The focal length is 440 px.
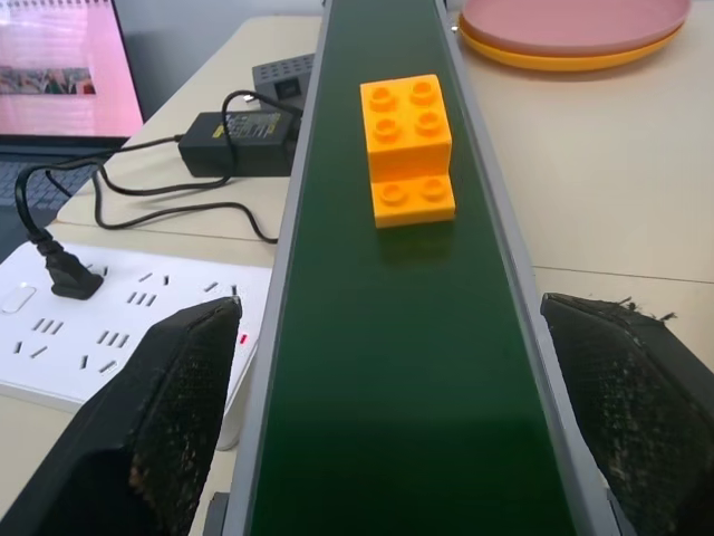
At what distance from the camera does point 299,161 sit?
0.23 m

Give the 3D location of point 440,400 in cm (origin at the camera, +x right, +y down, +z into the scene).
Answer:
(2.4, 3.8, 12.7)

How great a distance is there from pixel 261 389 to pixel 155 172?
0.30m

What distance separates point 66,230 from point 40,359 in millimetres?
149

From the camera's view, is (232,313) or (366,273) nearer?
(232,313)

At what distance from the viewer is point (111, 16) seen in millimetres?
704

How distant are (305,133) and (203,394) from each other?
0.655 ft

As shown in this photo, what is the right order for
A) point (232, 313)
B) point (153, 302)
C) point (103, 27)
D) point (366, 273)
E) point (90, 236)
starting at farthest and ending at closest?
point (103, 27)
point (90, 236)
point (153, 302)
point (366, 273)
point (232, 313)

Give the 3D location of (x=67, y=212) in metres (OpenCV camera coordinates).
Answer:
(-0.233, -0.046, 0.352)

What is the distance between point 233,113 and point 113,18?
532 millimetres

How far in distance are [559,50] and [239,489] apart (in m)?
0.40

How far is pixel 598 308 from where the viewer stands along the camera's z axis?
0.08 metres

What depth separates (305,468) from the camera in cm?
11.8

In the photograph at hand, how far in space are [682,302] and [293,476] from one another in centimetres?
21.2

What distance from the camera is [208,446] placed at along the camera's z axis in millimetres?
77

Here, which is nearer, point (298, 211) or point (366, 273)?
point (366, 273)

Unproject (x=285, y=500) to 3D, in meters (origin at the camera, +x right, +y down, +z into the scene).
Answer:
(-0.019, 0.060, 0.113)

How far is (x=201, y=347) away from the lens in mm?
77

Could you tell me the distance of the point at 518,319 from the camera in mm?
143

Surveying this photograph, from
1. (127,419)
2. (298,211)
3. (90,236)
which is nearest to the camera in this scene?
(127,419)

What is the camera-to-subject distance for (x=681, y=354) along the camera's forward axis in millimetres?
66

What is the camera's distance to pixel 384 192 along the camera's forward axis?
180 millimetres
